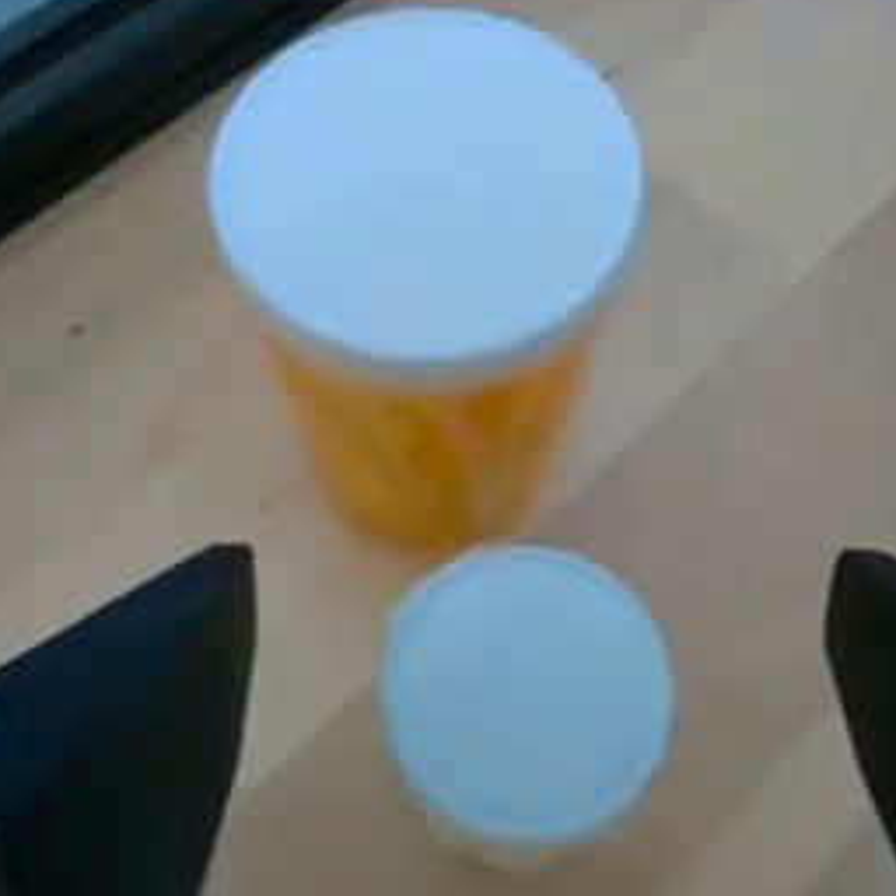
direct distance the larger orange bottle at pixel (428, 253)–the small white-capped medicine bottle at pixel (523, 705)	46 mm
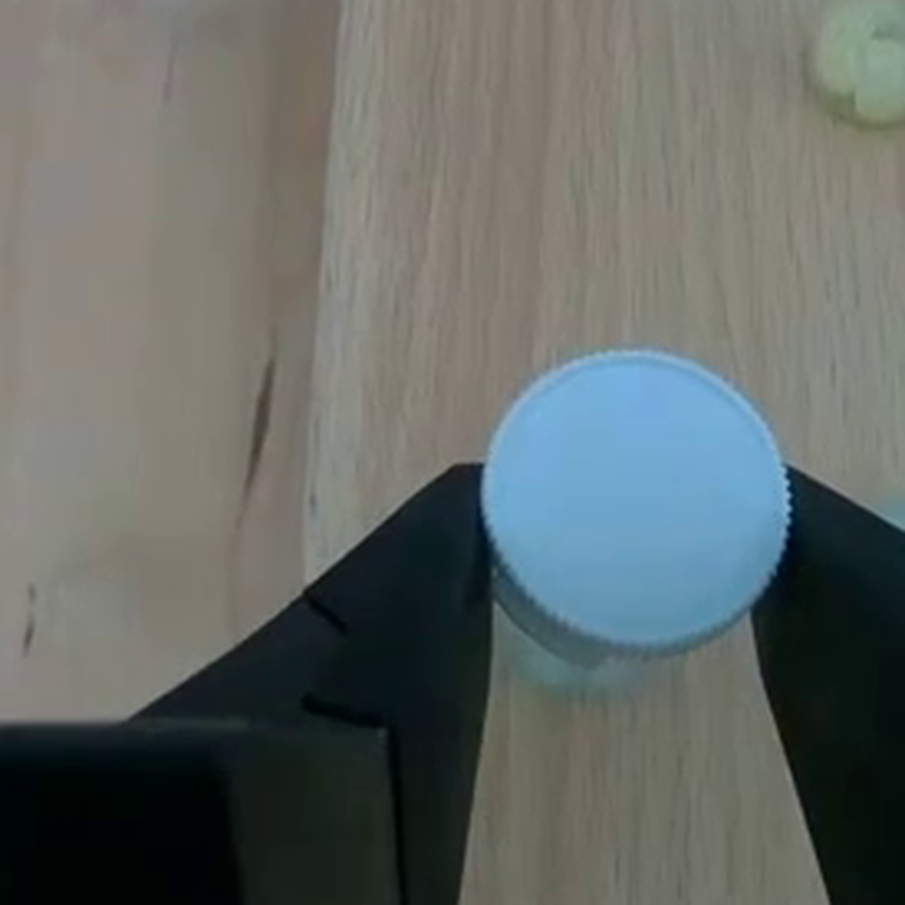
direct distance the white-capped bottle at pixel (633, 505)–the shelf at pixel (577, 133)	94 mm
